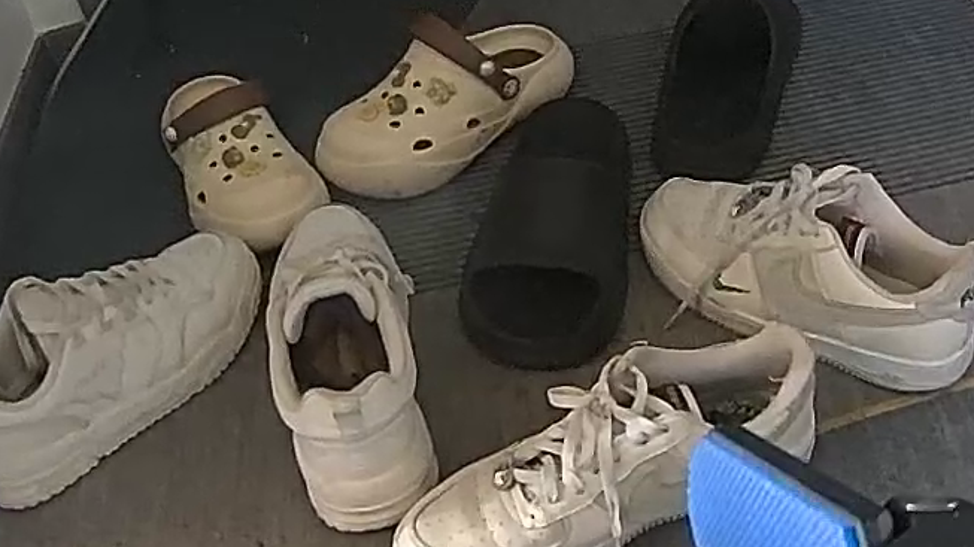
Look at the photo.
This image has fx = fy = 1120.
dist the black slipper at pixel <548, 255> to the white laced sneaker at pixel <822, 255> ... 20.6 cm
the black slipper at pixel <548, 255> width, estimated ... 11.8 cm
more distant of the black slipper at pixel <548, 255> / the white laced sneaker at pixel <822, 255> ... The black slipper
